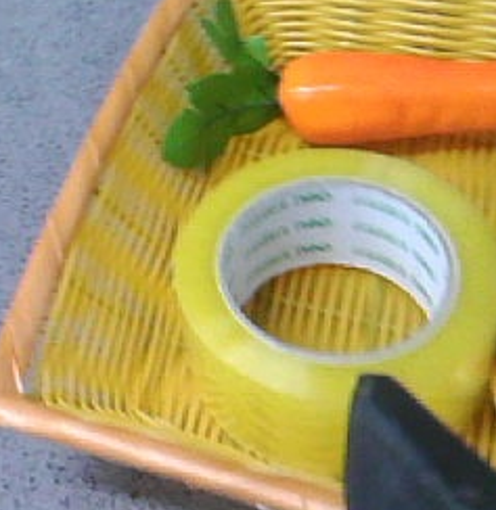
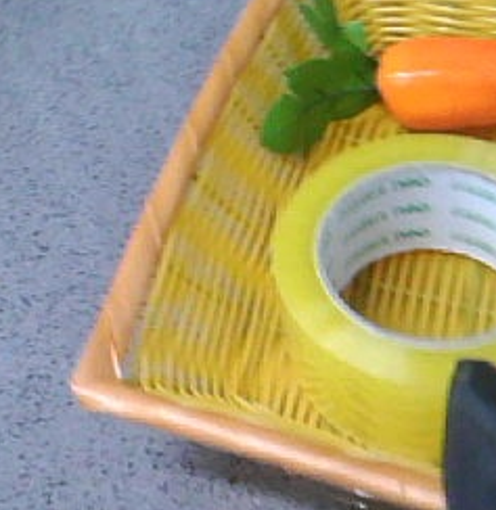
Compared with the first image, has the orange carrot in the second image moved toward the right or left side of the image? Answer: right
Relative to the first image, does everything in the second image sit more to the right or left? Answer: right
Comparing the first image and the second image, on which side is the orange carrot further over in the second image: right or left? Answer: right
